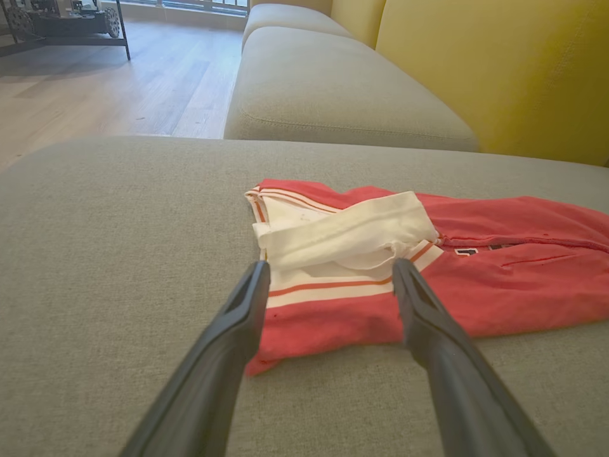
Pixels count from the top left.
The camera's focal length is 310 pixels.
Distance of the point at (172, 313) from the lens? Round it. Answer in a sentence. From the viewpoint of this photo, the point at (172, 313) is 21 cm away.
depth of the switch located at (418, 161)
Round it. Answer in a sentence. I can't find the switch in this picture.
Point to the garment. (368, 298)
